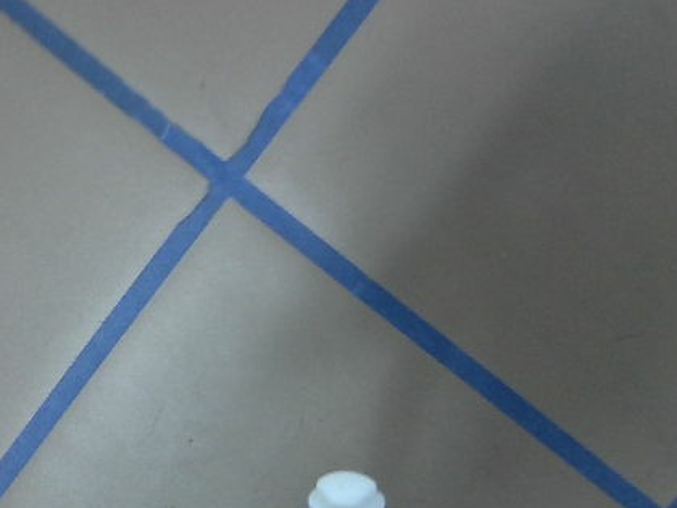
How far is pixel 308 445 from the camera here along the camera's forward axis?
0.319m

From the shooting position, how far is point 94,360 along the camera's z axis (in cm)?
31.4

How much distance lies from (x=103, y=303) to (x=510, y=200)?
175 mm

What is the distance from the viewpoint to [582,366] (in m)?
0.319

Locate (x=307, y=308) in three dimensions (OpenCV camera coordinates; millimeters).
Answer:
(-13, 23, 314)

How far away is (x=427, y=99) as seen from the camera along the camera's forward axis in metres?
0.307

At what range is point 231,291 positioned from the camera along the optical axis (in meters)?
0.313

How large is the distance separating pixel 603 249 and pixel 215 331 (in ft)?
0.539

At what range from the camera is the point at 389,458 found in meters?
0.321

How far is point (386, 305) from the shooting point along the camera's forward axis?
315 millimetres

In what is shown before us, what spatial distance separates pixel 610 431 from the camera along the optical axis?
1.056ft

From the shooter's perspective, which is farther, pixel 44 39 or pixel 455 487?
pixel 455 487

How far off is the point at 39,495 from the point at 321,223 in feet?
0.568

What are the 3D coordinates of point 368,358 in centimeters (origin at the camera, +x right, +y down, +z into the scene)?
(1.3, 4.5, 31.7)

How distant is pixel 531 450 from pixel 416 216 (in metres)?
0.112

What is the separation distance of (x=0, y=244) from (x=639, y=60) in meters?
0.270

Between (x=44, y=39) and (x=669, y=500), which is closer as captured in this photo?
(x=44, y=39)

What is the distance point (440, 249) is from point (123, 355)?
0.465 feet

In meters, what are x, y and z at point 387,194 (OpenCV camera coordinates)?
(0.020, -0.024, 0.311)

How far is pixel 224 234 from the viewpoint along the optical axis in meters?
0.310

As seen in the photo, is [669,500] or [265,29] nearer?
[265,29]
